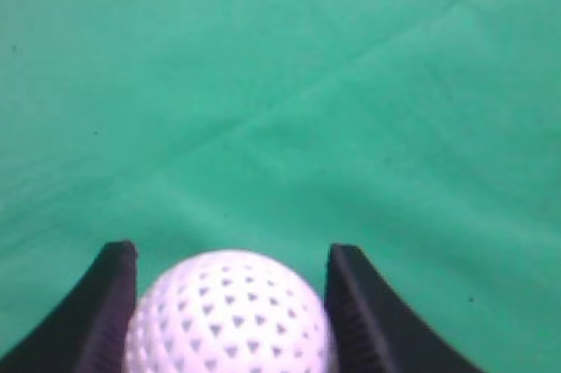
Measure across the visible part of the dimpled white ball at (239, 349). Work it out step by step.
Physical span ~ 3.4 cm
Edge pixels: (125, 349), (332, 349)
Apparent span = 332 - 125 = 207 px
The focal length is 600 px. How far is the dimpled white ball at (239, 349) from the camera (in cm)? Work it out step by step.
Depth = focal length * physical span / apparent span = 600 * 3.4 / 207 = 9.9 cm
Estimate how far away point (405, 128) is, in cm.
22.6
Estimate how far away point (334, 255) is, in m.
0.112
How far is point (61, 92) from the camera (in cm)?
22.5
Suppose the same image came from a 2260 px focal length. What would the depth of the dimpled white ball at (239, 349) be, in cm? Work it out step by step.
Depth = focal length * physical span / apparent span = 2260 * 3.4 / 207 = 37.1 cm
